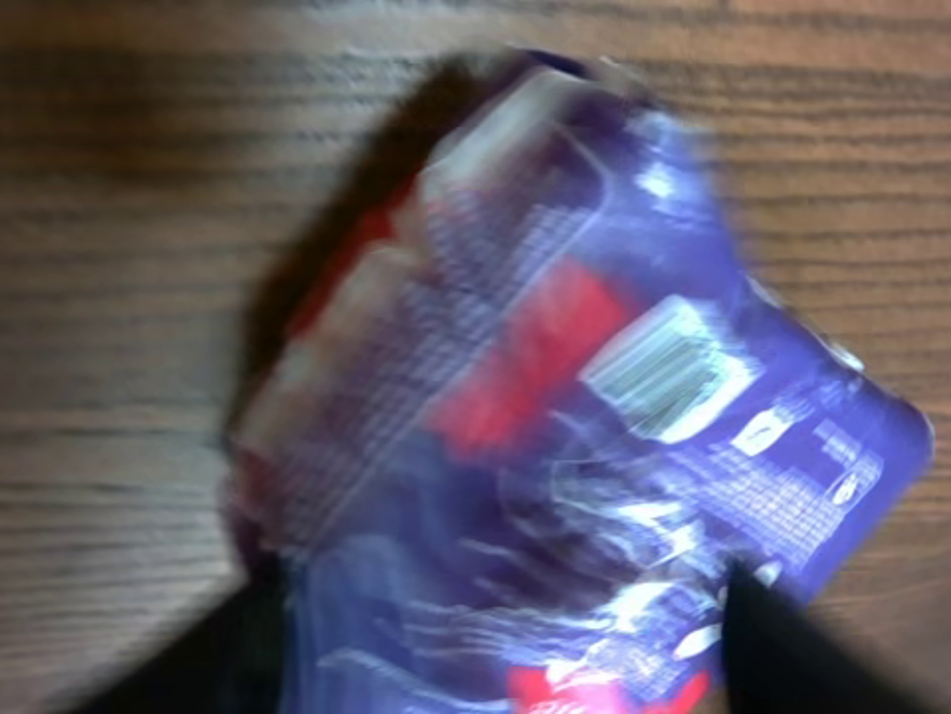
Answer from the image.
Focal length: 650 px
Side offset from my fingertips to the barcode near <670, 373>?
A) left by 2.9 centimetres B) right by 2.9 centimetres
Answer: B
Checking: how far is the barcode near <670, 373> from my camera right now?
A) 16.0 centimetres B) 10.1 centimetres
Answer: B
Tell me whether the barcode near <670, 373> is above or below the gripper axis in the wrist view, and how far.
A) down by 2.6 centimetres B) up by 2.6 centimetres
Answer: B
